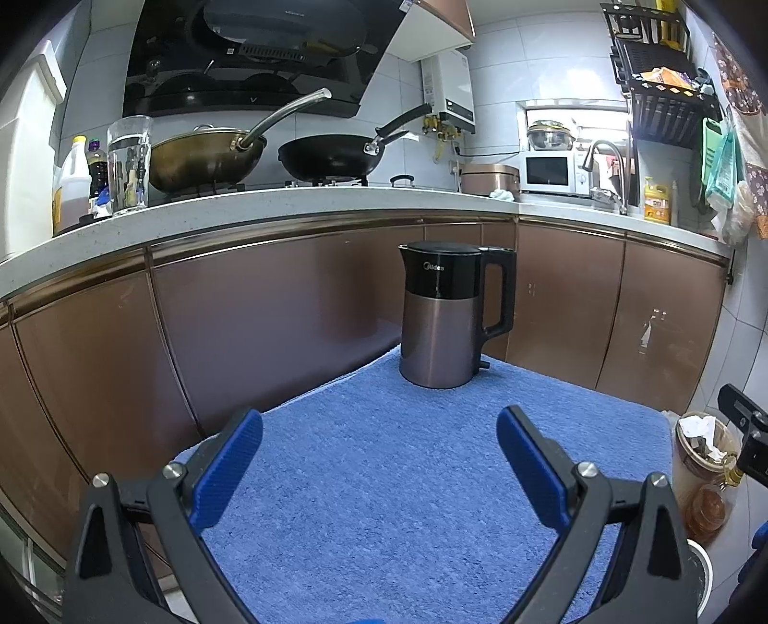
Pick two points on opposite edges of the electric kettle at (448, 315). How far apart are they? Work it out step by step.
Real span ≈ 19.1 cm
Edge pixels: (403, 315), (513, 315)
Apparent span = 513 − 403 = 110 px
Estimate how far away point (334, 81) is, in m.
0.80
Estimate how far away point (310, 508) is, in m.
0.28
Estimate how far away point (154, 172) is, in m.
0.42
